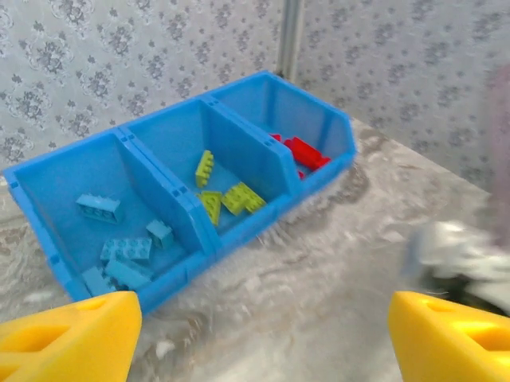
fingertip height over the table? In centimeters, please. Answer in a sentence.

The drop is 30.3 cm.

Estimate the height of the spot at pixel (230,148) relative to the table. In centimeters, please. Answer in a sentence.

It's 5.8 cm up.

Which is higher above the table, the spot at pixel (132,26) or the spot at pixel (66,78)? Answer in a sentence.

It's the spot at pixel (132,26).

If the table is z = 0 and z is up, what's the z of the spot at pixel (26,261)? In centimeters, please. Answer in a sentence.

Its height is 0.0 cm.

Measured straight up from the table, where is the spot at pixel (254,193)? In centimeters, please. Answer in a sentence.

Its height is 1.6 cm.

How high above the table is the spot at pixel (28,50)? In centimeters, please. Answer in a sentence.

It's 17.8 cm up.

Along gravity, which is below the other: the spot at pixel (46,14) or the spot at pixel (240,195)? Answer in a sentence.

It's the spot at pixel (240,195).

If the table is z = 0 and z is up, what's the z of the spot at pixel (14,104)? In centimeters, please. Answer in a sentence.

It's 10.6 cm up.

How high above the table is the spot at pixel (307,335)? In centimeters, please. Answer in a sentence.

It's 0.0 cm up.

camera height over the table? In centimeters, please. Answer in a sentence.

The camera is at 39.4 cm.

